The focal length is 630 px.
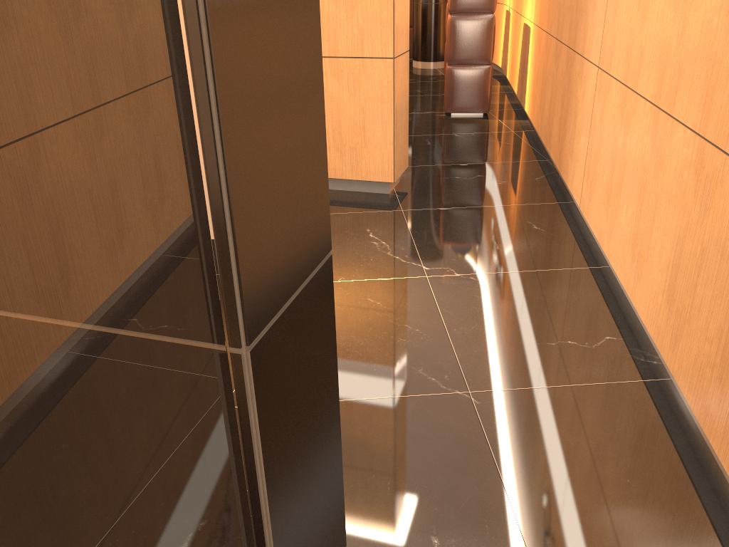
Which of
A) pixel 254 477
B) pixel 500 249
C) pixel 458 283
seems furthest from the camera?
pixel 500 249

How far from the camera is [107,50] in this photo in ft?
1.99

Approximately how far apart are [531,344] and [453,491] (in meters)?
0.94

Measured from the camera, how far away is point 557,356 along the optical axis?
262 centimetres

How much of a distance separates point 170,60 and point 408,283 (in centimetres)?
256

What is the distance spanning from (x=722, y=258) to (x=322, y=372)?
134 cm

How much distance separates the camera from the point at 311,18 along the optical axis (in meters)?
1.10

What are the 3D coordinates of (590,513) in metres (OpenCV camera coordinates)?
(0.67, 0.71, 1.87)

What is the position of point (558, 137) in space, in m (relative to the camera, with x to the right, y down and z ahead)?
(1.42, -0.99, 4.62)

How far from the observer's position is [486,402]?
236cm

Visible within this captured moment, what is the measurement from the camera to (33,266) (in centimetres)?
50

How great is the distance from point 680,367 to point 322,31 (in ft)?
9.88

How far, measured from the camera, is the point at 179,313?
0.80 metres

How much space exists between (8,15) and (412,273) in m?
2.94

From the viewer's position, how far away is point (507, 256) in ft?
11.5

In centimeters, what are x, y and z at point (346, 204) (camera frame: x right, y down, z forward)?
(-12, -47, 433)

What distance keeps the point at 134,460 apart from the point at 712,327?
187 centimetres

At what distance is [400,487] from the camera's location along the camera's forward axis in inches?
78.0

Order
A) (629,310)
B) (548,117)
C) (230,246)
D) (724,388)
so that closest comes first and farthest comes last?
1. (230,246)
2. (724,388)
3. (629,310)
4. (548,117)

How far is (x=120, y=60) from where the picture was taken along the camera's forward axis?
2.07 ft

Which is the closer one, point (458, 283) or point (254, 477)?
point (254, 477)

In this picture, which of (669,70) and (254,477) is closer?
(254,477)

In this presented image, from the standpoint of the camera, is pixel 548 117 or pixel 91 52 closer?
pixel 91 52
